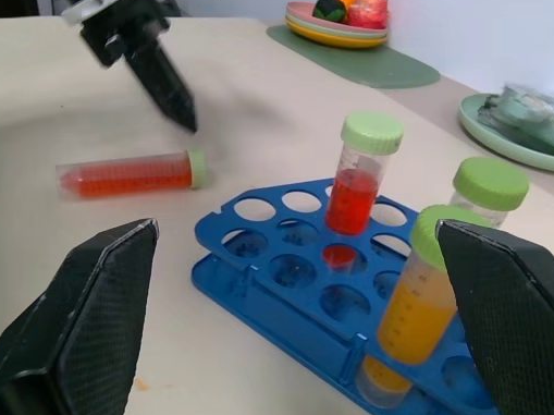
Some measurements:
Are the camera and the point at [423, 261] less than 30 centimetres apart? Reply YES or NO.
YES.
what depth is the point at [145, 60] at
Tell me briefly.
Close to 33.1 centimetres.
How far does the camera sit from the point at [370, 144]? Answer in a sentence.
It's about 23.8 centimetres away.
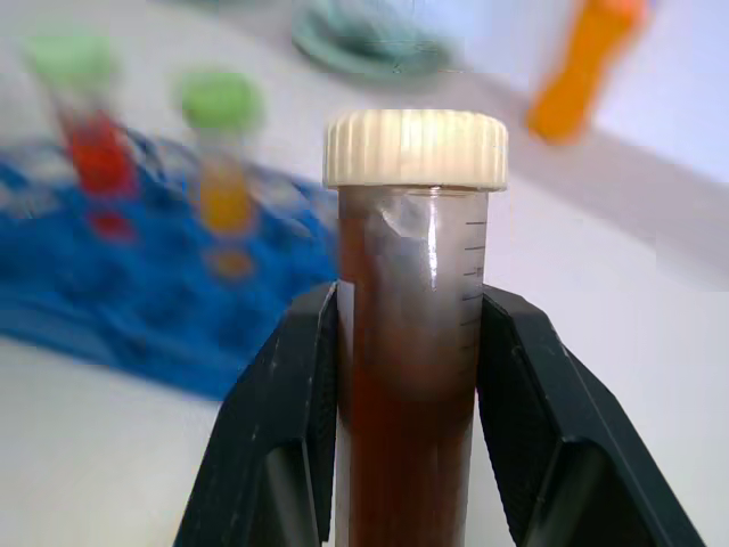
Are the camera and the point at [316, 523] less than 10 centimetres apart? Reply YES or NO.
YES.
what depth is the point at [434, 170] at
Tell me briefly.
Close to 7.3 centimetres.
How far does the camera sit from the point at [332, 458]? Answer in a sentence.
It's about 7.5 centimetres away.
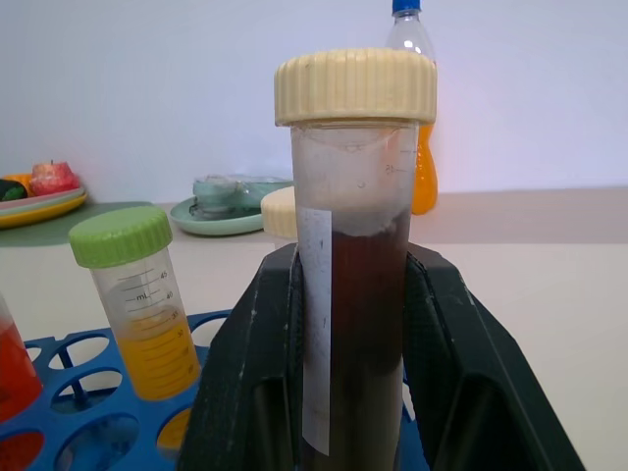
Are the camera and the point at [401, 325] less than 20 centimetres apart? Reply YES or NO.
YES.
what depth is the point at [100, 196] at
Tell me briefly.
Close to 73.3 centimetres.
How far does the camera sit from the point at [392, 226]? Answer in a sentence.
It's about 7.5 centimetres away.
